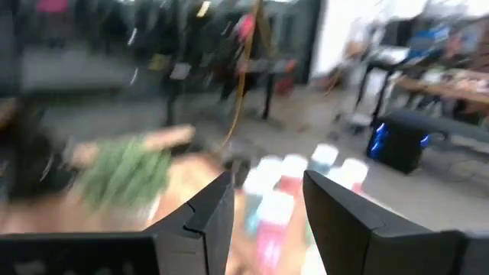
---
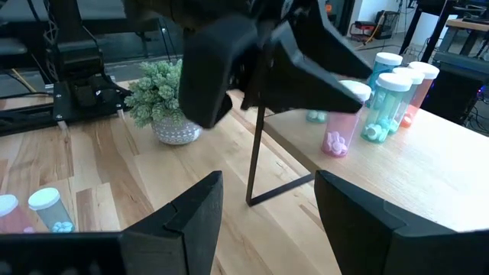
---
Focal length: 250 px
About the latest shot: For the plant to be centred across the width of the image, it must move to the right.
